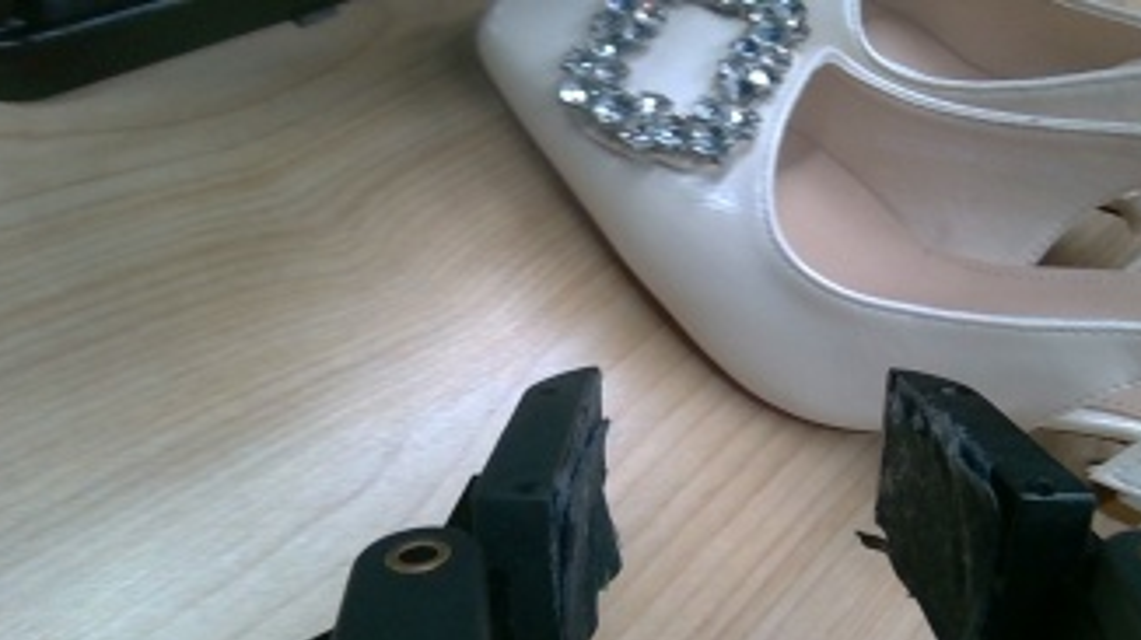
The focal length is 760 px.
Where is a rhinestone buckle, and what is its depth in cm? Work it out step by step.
Position in the image: (635, 120)
Edge pixels: (561, 83), (775, 83)
Size in pixels = 775 − 561 = 214 px
Physical size ≈ 4.4 cm
Depth = focal length × physical size ÷ size in pixels = 760 × 4.4 ÷ 214 = 15.6 cm
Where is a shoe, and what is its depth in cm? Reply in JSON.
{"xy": [845, 218], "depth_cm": 19.9}
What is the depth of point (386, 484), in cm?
14.4
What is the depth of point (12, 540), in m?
0.120
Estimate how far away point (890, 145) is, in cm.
19.1
